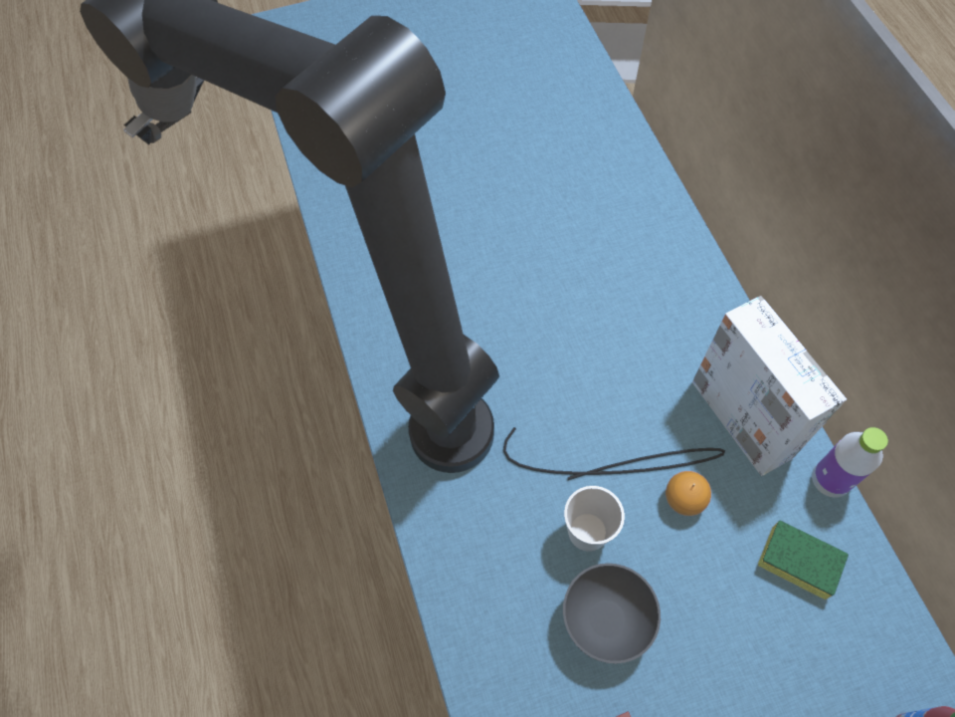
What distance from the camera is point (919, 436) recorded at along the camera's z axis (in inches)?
57.46

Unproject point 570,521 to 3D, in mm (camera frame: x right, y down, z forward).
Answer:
(126, 221, 1120)

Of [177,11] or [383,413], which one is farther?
[383,413]

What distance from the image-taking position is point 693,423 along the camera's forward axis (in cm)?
120.8

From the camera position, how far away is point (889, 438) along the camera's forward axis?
1.548 metres

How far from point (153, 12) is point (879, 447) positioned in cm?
95.3

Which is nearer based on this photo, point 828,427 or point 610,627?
point 610,627

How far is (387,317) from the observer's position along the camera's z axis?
1300 millimetres

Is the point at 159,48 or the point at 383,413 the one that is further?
the point at 383,413

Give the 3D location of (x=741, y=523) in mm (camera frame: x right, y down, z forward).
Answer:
(365, 227, 1138)

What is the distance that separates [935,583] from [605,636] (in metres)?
0.841

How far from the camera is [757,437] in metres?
1.128

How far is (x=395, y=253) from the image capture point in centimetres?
78.3

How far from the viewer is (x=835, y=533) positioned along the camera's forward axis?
1130 mm

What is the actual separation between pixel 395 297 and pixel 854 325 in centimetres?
105.9

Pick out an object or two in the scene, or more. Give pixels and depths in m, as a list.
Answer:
- cup (593, 517): 1.142 m
- bottle (850, 462): 1.062 m

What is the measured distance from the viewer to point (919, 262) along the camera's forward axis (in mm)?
1327

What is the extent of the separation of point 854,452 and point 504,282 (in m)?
0.570
